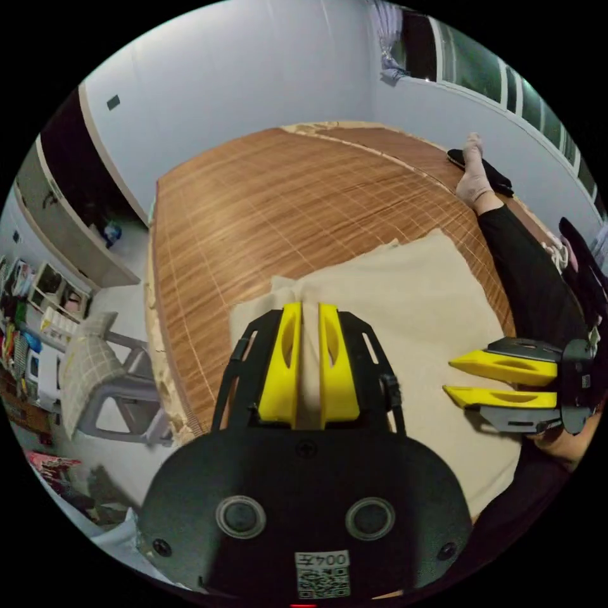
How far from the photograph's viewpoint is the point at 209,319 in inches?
10.75

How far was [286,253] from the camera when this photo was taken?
1.082ft

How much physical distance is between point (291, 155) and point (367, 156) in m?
0.318

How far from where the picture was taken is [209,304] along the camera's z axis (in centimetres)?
28.6

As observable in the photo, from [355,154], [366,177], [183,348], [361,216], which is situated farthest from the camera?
[355,154]

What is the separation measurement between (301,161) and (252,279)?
57.2cm

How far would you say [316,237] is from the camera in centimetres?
34.6

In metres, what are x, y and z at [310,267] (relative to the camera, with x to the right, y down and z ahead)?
(0.005, -0.072, 0.311)

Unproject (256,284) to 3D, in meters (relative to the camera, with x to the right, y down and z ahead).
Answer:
(-0.088, -0.041, 0.301)

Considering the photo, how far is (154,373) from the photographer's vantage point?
25.2cm

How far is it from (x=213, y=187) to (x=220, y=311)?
1.770 ft

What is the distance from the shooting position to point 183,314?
279 millimetres

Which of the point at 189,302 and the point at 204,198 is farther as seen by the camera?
the point at 204,198

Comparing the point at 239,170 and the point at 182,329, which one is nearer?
the point at 182,329

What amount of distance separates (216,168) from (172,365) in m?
0.872

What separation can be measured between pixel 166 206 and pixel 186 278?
495 millimetres

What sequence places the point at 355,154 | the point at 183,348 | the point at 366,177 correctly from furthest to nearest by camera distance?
the point at 355,154 → the point at 366,177 → the point at 183,348

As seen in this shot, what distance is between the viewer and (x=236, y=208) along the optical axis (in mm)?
415

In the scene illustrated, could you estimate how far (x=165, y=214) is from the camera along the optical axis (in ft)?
1.532

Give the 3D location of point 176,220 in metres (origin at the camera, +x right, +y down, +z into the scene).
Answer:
(-0.413, -0.278, 0.431)

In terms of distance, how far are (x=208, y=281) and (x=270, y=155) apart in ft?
2.296

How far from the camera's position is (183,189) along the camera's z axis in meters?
0.552
